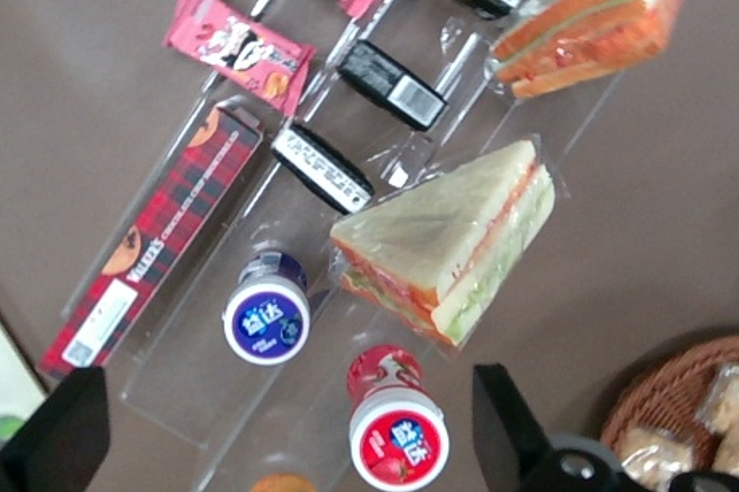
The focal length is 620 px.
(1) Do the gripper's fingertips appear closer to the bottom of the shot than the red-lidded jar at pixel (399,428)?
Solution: No.
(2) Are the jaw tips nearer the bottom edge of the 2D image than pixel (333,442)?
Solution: No.
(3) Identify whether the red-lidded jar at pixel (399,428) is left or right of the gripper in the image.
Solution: Right, no doubt.
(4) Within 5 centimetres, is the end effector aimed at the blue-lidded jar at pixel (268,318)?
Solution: No
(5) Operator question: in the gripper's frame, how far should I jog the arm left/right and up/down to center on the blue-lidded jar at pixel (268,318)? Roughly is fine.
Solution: It's 3 centimetres to the left and 8 centimetres down.
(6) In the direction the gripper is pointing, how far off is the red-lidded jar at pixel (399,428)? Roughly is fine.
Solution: Something like 17 centimetres.
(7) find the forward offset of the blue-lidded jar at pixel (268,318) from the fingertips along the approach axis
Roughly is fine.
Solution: I'd say 23 centimetres.
